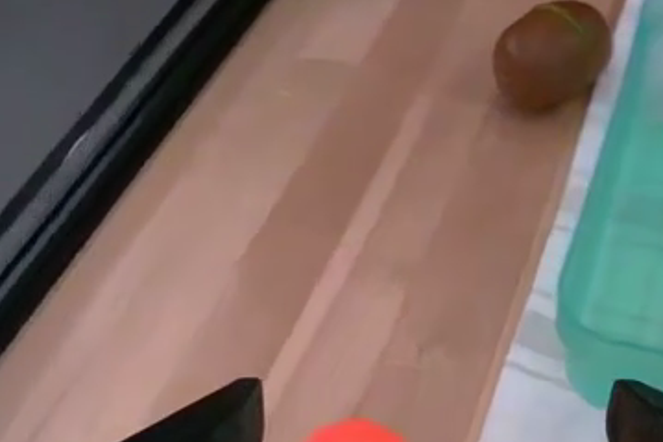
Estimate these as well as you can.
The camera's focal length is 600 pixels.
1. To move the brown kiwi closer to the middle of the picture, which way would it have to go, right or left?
left
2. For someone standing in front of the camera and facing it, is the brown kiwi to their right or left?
left
